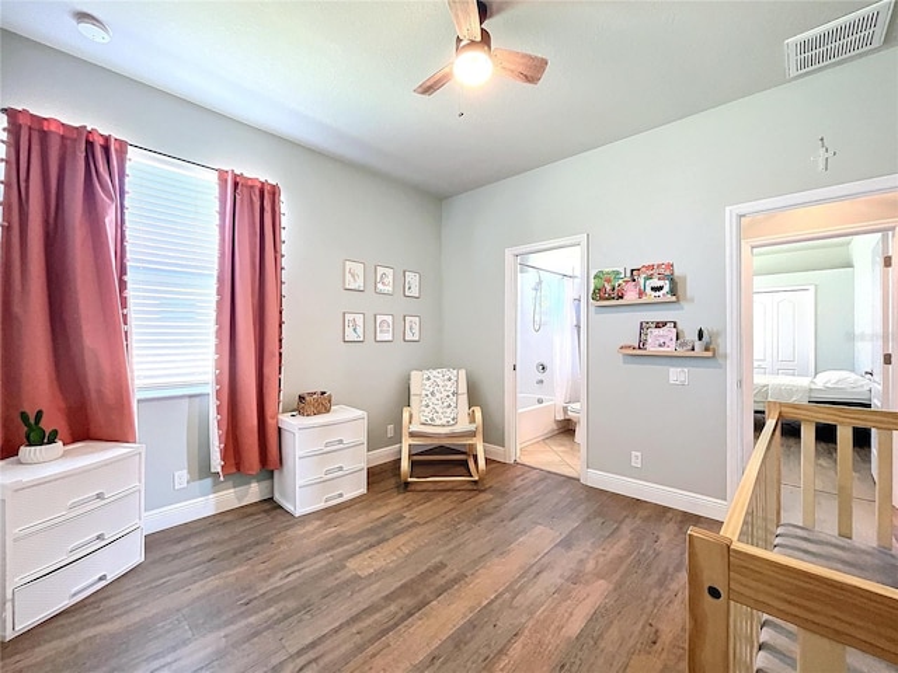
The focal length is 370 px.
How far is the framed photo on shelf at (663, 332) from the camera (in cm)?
277.3
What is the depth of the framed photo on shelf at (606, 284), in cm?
296.7
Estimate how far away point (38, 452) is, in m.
1.736
